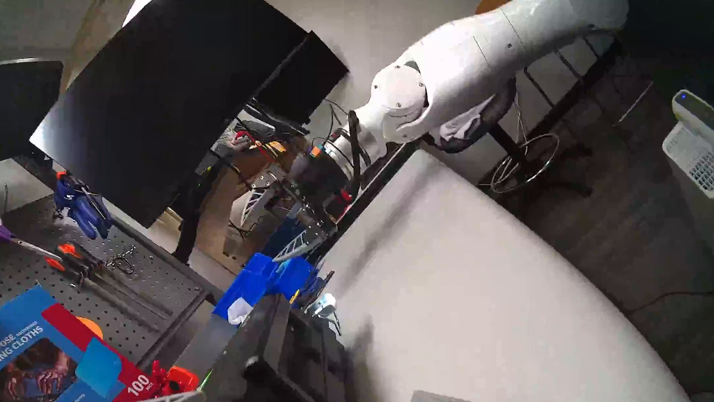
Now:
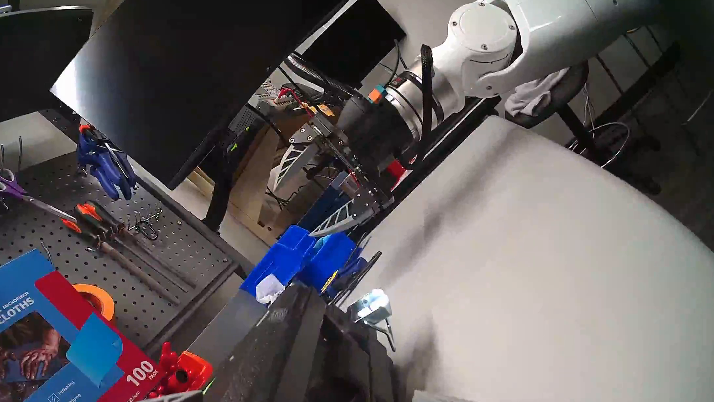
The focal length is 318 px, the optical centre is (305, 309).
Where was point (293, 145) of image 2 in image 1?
[254, 189]
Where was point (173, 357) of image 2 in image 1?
[163, 372]
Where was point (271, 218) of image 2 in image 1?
[235, 248]
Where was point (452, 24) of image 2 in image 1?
[374, 87]
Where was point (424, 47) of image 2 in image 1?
[351, 112]
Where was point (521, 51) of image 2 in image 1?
[428, 104]
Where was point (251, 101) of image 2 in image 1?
[213, 147]
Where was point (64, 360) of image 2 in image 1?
[74, 377]
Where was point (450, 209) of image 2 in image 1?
[383, 232]
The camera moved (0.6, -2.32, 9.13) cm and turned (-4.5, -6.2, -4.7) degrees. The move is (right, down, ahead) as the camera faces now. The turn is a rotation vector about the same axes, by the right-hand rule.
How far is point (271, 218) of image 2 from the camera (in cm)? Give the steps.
In image 1: (235, 248)
Lens distortion: small
Without the rotation = (235, 248) rotated by (4.5, 6.2, 4.7) degrees = (276, 219)
Parallax in x = 276 - 271 = 5 px, too small to triangulate
Depth ≈ 117.1 cm
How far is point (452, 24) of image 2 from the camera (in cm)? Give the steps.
In image 1: (374, 87)
Lens distortion: too large to triangulate
Depth ≈ 29.0 cm
